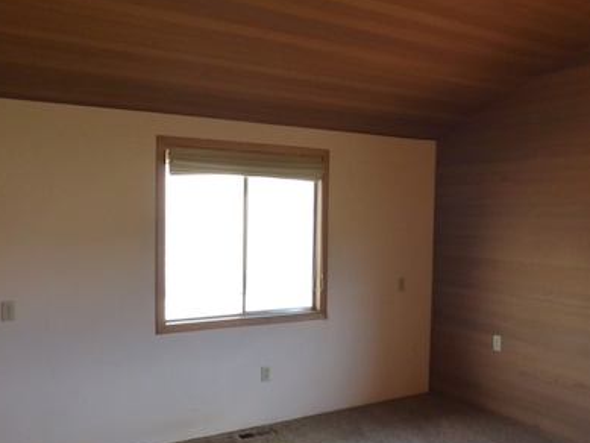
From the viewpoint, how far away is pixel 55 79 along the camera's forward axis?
3389mm

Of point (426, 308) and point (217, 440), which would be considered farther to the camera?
point (426, 308)

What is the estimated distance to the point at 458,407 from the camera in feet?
15.2

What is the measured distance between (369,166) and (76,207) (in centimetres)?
222

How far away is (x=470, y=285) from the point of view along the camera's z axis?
4.67 m

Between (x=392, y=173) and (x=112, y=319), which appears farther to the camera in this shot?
(x=392, y=173)

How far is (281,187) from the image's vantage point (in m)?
4.42

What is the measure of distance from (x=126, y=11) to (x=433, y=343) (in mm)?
3606

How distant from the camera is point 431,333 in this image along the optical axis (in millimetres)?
5076

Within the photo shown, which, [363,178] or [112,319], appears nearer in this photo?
[112,319]

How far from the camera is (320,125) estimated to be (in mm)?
4420

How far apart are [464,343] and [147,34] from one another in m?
3.34

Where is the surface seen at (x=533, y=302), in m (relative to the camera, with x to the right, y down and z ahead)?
(1.74, 0.59, 4.13)

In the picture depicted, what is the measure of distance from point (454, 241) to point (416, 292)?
554mm

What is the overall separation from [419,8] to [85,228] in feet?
7.70

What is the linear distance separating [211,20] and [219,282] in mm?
1894

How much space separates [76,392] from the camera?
3732 millimetres

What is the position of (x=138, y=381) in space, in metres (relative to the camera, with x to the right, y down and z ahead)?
(-1.02, 1.05, 3.91)

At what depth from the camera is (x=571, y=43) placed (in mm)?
3698

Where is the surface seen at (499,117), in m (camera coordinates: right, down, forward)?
(1.57, -0.80, 4.41)

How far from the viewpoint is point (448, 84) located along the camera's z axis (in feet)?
13.3
